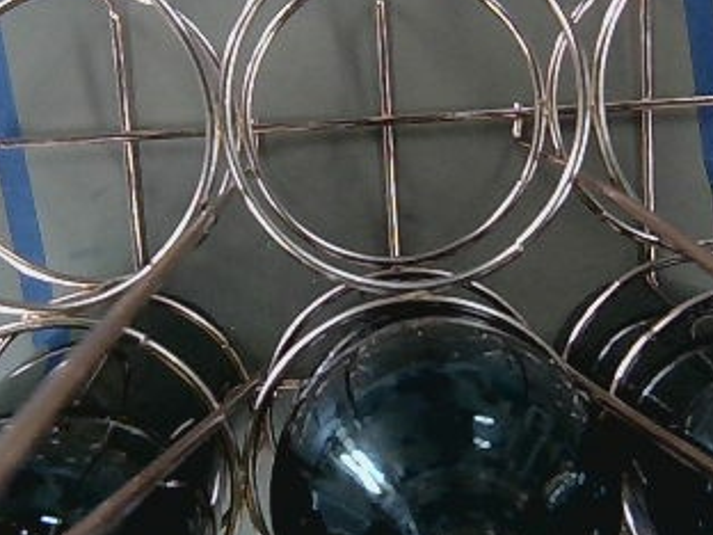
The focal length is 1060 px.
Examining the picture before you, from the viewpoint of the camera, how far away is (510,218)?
1.176 feet

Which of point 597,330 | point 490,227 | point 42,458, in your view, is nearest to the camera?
point 42,458

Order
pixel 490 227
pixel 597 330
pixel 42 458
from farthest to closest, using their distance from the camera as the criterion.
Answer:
pixel 597 330 → pixel 490 227 → pixel 42 458

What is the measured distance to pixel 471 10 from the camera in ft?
1.152

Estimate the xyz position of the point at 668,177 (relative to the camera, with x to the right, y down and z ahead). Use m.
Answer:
(0.105, -0.030, 0.359)

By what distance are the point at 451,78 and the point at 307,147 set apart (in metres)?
0.053

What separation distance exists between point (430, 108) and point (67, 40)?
4.79 inches

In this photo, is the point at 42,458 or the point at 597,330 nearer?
the point at 42,458

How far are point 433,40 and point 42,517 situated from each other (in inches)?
8.32

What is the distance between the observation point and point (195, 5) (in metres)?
0.351

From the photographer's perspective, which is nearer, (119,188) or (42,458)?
(42,458)

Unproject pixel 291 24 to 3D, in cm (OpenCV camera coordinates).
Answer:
(-2.1, -7.9, 35.1)

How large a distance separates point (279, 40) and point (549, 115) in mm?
92

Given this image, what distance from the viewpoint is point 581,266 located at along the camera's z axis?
359 mm

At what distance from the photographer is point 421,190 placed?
0.359 metres

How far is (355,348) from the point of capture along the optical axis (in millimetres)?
234

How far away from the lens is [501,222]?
1.177ft

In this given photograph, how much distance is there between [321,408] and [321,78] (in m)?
0.162

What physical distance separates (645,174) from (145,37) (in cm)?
17.2

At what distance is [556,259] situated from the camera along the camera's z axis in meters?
0.359

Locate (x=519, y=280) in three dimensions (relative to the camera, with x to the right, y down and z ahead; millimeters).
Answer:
(55, 4, 359)

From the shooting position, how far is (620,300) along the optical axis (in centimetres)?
35.7

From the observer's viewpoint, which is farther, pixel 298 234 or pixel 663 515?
pixel 298 234
